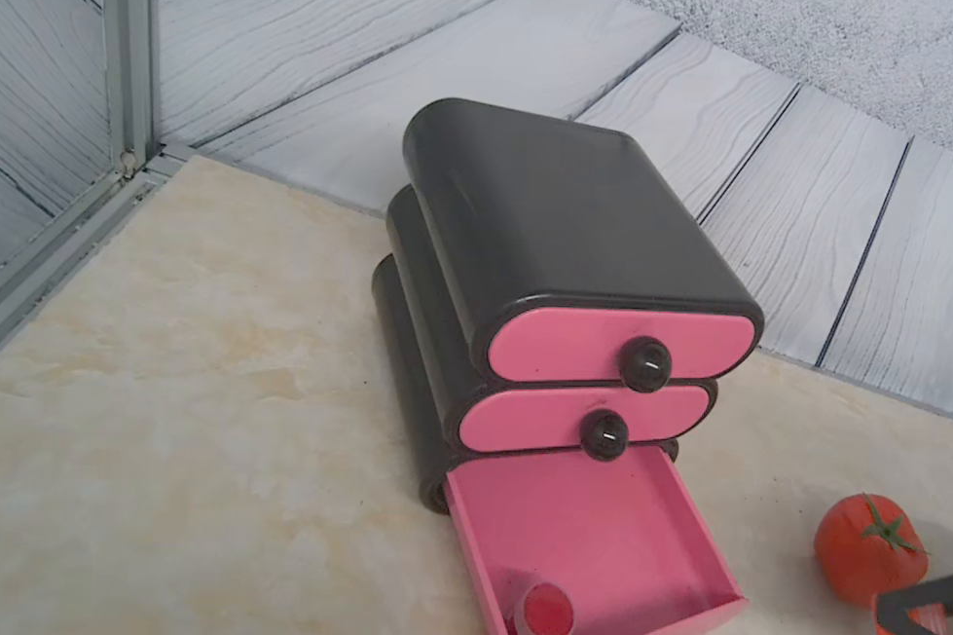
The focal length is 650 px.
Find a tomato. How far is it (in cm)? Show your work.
Position in the image: (867, 545)
Edges: (823, 569), (911, 525)
Size in pixels = √((911 - 823)² + (569 - 525)²) = 98 px
Actual size ≈ 7.2 cm
Depth = focal length × actual size / size in pixels = 650 × 7.2 / 98 = 47.8 cm
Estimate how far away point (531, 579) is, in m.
0.396
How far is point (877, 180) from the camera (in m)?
0.631
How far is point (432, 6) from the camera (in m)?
0.534
